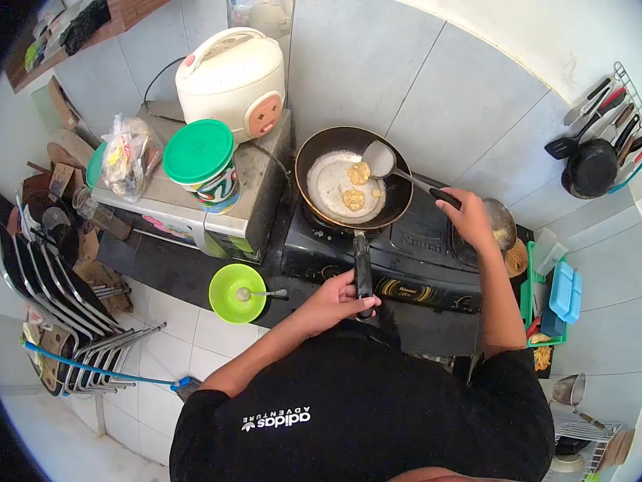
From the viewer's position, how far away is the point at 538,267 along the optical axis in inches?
27.13

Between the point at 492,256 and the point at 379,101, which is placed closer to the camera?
the point at 492,256

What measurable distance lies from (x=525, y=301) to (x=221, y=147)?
42.00 inches

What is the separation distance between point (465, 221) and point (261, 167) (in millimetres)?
412

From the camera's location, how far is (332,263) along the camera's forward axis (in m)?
0.623

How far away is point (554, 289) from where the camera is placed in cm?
59.3

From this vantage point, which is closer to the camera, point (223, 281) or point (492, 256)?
point (492, 256)

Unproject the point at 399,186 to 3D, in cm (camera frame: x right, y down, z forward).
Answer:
(20.9, -14.7, 63.0)

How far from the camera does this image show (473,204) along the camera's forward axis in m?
0.388

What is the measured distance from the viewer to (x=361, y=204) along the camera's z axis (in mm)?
612

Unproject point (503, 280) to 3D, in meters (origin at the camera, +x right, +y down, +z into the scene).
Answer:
(0.322, 0.072, 0.347)

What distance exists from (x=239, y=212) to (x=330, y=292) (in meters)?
0.226

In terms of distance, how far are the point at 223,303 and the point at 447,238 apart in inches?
25.35

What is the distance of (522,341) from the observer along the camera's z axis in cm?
31.6

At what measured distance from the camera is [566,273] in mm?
603

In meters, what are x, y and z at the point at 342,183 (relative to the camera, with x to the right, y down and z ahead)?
(0.053, -0.148, 0.628)

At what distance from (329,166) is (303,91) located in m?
0.219

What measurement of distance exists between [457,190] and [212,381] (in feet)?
1.905

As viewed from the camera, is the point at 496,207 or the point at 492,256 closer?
the point at 492,256

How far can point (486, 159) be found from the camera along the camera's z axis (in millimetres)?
610

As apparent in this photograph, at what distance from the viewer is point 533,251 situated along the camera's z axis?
0.717 metres
